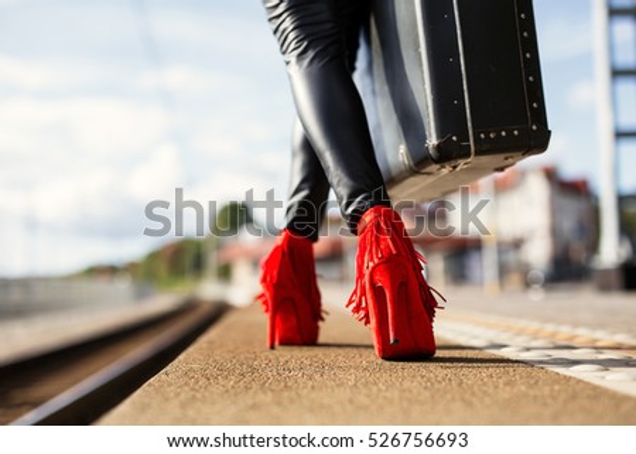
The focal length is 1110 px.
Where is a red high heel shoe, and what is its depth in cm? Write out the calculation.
Position in the image: (392, 289)
Endpoints: (373, 207), (407, 357)
Span in pixels = √((407 - 373)² + (357 - 207)²) = 154 px
Actual span ≈ 21.0 cm
Distance from the camera = focal length × actual span / span in pixels = 1110 × 21.0 / 154 = 151.4 cm
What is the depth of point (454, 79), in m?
1.52
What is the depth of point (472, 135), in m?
1.50
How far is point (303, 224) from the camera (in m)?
1.78
